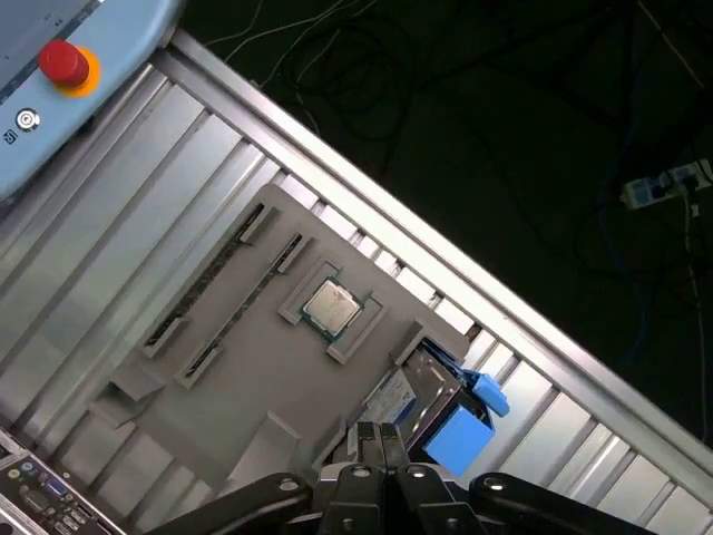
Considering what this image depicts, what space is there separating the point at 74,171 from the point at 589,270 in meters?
1.199

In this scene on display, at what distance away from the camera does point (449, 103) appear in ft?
3.915

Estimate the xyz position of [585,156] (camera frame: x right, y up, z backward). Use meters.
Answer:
(0.620, 0.316, -1.183)

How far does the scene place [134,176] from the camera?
356mm

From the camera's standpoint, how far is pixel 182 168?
0.356 metres

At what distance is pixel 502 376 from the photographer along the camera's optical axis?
0.353 m

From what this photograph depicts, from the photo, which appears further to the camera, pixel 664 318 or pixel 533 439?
pixel 664 318

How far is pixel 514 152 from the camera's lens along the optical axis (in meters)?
1.188

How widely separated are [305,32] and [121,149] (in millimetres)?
1025

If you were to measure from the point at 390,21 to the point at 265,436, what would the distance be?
1211mm

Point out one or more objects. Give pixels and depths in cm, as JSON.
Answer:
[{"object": "blue-railed disk", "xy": [451, 429], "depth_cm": 19.2}, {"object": "desk", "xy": [134, 188], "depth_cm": 35.5}]

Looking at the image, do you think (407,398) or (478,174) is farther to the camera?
(478,174)

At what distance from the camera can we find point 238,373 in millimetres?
346

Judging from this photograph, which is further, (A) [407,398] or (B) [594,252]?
(B) [594,252]

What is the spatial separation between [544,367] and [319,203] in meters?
0.224

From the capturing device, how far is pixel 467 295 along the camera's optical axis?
0.354m

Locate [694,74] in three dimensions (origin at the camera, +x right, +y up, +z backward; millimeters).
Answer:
(916, 541, -1182)

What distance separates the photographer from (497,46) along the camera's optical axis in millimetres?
1185
